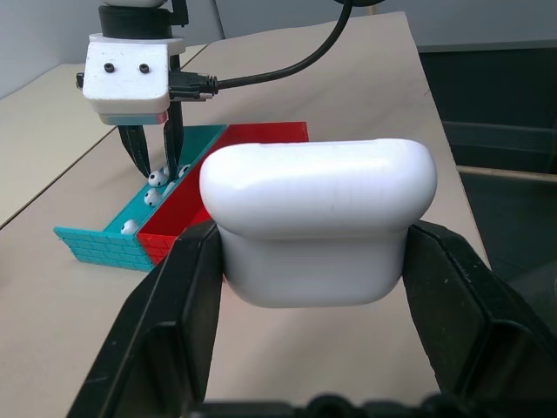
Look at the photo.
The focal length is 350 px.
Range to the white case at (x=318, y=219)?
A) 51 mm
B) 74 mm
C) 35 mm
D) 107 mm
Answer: B
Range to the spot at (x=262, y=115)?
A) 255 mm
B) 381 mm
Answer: B
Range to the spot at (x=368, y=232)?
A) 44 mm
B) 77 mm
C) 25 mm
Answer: B
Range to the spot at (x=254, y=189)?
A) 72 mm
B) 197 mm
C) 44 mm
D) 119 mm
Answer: A
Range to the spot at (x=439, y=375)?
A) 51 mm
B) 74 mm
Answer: B
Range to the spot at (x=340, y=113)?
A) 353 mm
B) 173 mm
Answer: A
